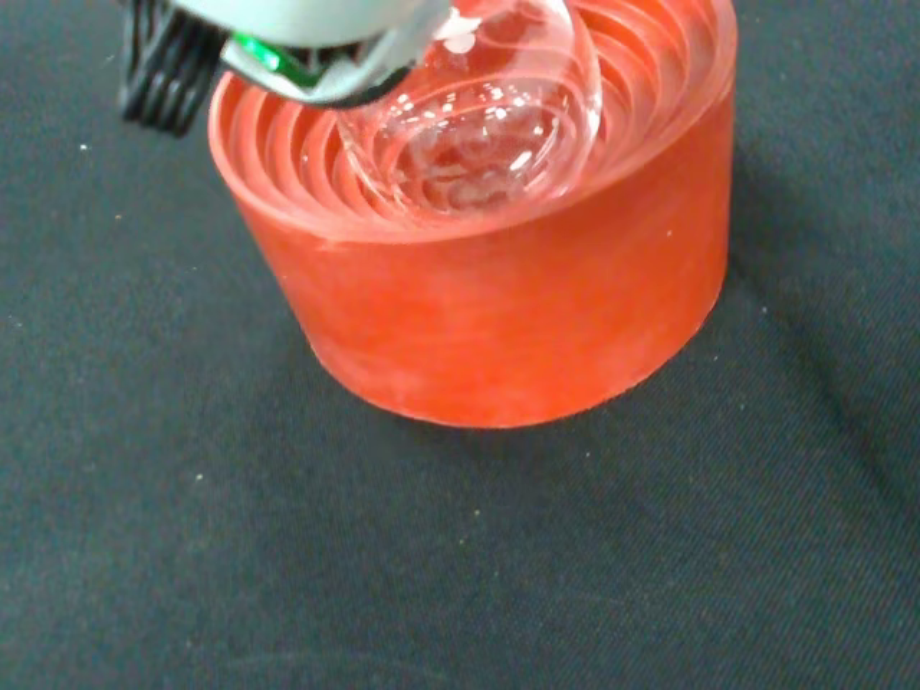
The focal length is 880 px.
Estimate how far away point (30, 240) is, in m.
0.235
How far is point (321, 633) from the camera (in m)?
0.146
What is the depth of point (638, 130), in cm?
15.5
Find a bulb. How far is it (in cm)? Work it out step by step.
Pixel: (482, 121)
Edge pixels: (396, 209), (584, 27)
Apparent span = sqrt((584 - 396)^2 + (209 - 27)^2) = 262 px
True span ≈ 4.7 cm
Distance from the camera = focal length * true span / apparent span = 880 * 4.7 / 262 = 15.8 cm
